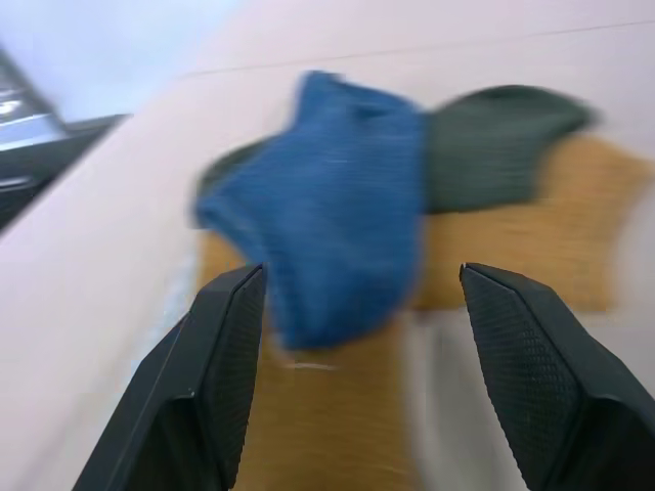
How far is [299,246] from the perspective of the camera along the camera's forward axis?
0.14 meters

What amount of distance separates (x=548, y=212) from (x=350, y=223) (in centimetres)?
7.1

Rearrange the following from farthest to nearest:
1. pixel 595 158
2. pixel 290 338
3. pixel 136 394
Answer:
1. pixel 595 158
2. pixel 290 338
3. pixel 136 394

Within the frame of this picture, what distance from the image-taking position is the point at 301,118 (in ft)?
0.64

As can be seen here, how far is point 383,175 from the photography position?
6.42 inches

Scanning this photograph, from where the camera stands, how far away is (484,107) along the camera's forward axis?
0.19m

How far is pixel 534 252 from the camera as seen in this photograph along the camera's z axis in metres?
0.14

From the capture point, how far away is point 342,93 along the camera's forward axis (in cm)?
20.0

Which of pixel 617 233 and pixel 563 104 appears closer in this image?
pixel 617 233

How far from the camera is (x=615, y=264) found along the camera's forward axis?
12.9 cm

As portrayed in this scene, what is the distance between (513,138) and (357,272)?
0.10m

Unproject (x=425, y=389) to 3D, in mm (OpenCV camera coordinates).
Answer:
(29, 42, 120)

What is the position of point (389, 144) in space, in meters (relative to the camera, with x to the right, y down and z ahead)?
(0.027, -0.045, 0.178)

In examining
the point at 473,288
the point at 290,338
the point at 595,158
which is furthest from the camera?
the point at 595,158

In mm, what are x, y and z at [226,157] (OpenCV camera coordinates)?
(-51, -45, 203)

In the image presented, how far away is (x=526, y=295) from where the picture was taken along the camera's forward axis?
0.250 ft

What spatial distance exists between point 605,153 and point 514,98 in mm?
54

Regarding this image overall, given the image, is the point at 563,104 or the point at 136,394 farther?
the point at 563,104

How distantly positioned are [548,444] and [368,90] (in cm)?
18.7

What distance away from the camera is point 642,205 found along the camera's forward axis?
0.14 metres

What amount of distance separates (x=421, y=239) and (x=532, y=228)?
0.128ft

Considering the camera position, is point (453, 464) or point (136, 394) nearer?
point (136, 394)

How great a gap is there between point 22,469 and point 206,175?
0.444ft
